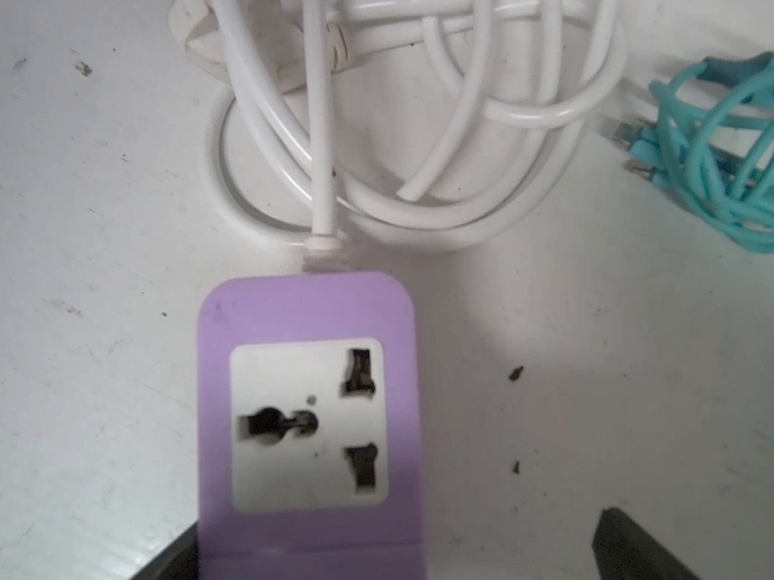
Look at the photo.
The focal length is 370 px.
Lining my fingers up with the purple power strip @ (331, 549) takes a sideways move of 18 mm left.
